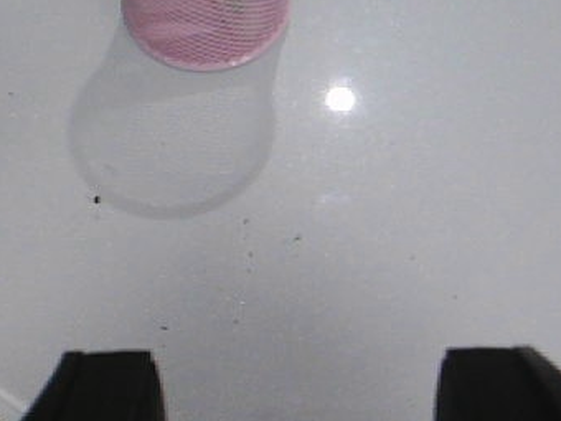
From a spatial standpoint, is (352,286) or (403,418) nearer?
(403,418)

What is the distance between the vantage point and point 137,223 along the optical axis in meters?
0.346

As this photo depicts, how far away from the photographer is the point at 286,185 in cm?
35.4

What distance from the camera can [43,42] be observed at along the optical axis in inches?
15.13

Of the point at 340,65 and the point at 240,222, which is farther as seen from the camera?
the point at 340,65

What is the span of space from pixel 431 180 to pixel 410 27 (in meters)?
0.083

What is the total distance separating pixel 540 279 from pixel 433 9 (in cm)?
14.4

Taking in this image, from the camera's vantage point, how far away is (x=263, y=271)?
13.28 inches

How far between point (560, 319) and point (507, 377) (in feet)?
0.804

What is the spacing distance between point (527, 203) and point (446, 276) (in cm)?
5.1

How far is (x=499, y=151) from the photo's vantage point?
364mm

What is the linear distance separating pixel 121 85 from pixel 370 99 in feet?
0.379

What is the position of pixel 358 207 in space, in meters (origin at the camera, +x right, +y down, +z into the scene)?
(0.034, -0.001, 0.351)

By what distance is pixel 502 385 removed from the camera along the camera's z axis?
10.1 cm

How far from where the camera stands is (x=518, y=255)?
343mm

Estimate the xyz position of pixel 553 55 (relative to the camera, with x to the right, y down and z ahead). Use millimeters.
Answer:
(130, -74, 386)

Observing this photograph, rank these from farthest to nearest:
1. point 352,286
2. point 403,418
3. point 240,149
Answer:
point 240,149 > point 352,286 > point 403,418

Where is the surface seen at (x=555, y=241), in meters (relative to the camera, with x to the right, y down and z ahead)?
(0.116, 0.013, 0.345)

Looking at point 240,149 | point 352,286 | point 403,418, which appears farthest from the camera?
point 240,149

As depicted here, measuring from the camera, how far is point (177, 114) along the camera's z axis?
0.369m

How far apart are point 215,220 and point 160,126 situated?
0.175 feet

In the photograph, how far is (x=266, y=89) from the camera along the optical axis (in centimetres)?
37.5
